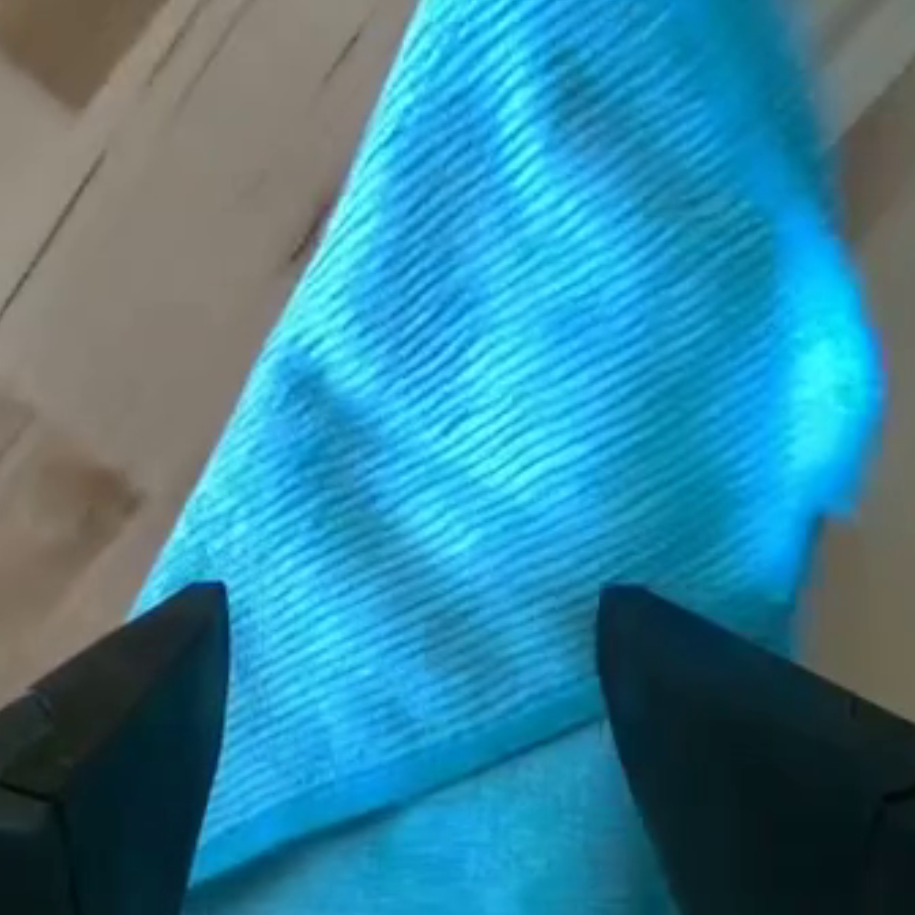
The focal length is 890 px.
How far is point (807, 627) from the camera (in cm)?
15.3
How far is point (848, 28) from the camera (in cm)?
12.9
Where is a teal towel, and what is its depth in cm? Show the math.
Location: (559, 409)
Opposite edges: (257, 364), (789, 616)
Apparent span = √((789 - 257)² + (616 - 364)²) = 589 px
Real span ≈ 7.9 cm
Distance = focal length × real span / apparent span = 890 × 7.9 / 589 = 11.9 cm
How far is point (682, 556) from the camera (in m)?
0.114
